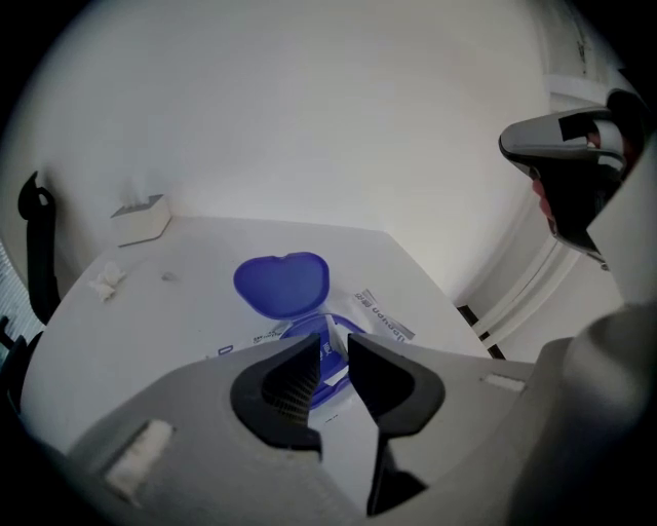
The spot at pixel <247, 181> is it farther from camera than the open wipe pack at <385, 316>? Reply YES or NO.
YES.
how far away is the spot at pixel <260, 164> from the camera in this shot
Report lengths in centimeters.
Roughly 30.8 centimeters.
The spot at pixel <278, 274> is how far from the spot at pixel <247, 181>, in centimeters?
Roughly 29.7 centimeters.
Any idea how far the spot at pixel <378, 302> is from the open wipe pack at <385, 316>, in centimeters?
Roughly 4.1 centimeters.
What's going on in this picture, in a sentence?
A gripper with two black fingers reaches toward a white pack with an open blue lid on a white table, while a tissue box and a crumpled tissue sit farther back.
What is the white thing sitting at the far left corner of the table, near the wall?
It is a white tissue box with a tissue sticking out of the top.
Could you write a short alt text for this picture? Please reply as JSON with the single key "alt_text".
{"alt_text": "Wrist camera view of a black two-fingered gripper over a white table with an open blue-lidded pack"}
